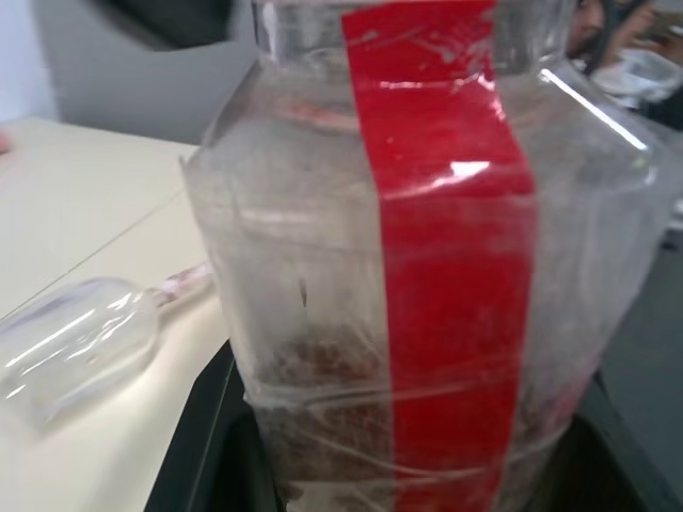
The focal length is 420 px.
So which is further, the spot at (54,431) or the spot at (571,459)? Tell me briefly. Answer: The spot at (54,431), I'd say.
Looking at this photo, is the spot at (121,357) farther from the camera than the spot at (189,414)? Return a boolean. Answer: True
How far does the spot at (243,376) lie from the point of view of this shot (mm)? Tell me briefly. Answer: That's 67 millimetres.
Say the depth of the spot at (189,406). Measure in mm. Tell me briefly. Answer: About 63 millimetres from the camera.
